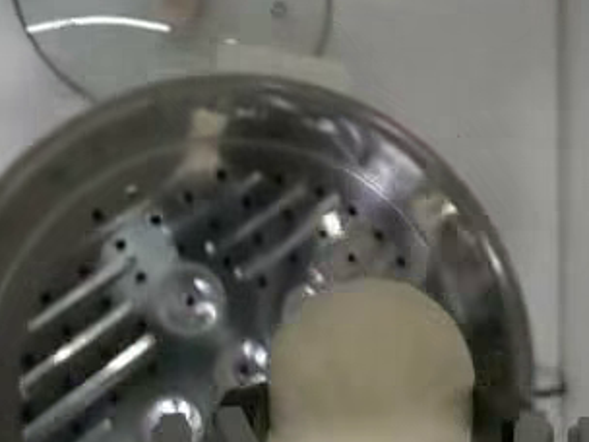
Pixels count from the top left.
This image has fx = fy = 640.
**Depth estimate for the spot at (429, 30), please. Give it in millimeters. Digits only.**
634

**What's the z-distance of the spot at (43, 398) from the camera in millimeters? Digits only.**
353

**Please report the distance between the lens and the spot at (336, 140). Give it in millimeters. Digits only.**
381

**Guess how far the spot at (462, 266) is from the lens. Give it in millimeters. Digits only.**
357

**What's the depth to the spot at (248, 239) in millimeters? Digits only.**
392

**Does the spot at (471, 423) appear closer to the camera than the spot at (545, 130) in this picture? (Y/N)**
Y

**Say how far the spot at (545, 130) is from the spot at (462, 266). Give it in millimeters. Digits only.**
331

